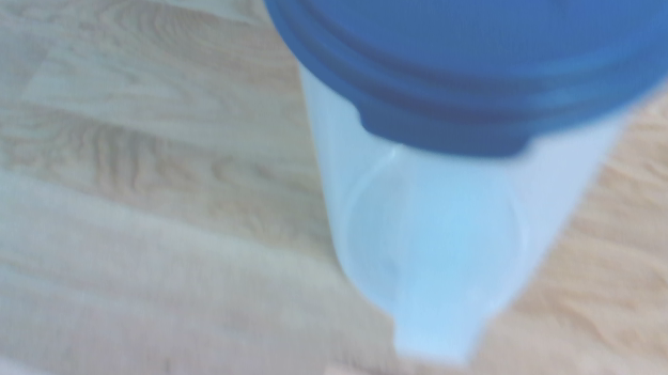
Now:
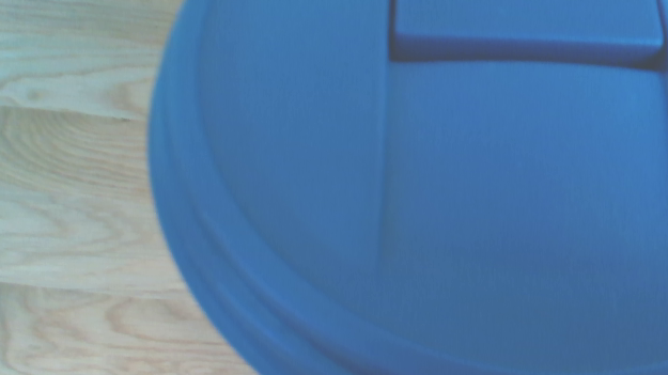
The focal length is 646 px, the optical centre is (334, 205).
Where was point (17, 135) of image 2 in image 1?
[163, 25]
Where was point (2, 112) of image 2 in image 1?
[154, 7]
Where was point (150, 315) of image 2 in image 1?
[243, 171]
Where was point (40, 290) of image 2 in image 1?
[165, 140]
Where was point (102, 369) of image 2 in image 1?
[202, 203]
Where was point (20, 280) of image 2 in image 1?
[152, 131]
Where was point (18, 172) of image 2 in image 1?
[160, 53]
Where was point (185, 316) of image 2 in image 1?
[270, 176]
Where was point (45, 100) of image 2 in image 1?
[187, 2]
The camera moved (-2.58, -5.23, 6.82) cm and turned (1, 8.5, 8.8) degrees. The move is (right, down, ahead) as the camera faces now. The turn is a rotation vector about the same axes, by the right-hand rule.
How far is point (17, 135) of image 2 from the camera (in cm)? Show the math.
Same point in image 1: (163, 25)
Lens distortion: small
Corrected for the turn = (163, 25) rotated by (-1, -8.5, -8.8) degrees = (30, 65)
Disparity in y = 65 - 135 = -70 px
Pixels from centre = 65 - 205 = -140 px
Depth = (focal length * move down - pixels from centre * move ahead) / disparity = (646 * (-5.23) - (-140) * 6.82) / (-70) = (-3378.58 - (-954.8)) / (-70) = -2423.78 / (-70) = 34.6 cm
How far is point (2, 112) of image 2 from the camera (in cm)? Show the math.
Same point in image 1: (154, 7)
Lens distortion: small
Corrected for the turn = (154, 7) rotated by (-1, -8.5, -8.8) degrees = (17, 47)
Disparity in y = 47 - 112 = -65 px
Pixels from centre = 47 - 205 = -158 px
Depth = (focal length * move down - pixels from centre * move ahead) / disparity = (646 * (-5.23) - (-158) * 6.82) / (-65) = (-3378.58 - (-1077.56)) / (-65) = -2301.02 / (-65) = 35.4 cm
